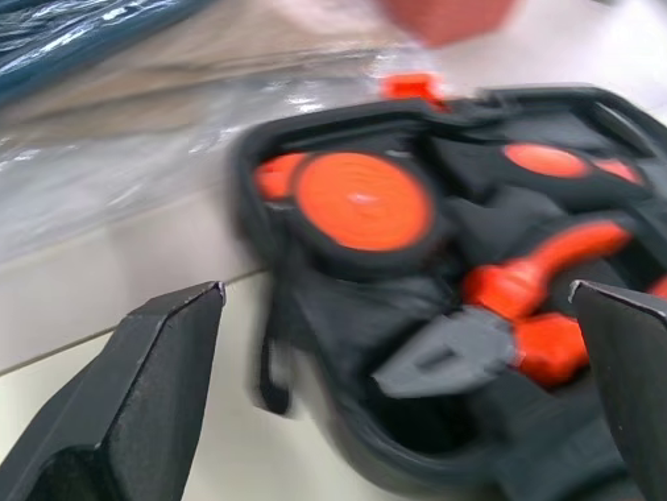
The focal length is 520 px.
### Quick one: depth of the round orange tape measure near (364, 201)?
Estimated at 6.9 inches.

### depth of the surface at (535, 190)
It's roughly 8.2 inches from the lens.

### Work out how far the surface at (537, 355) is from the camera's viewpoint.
Approximately 6.2 inches.

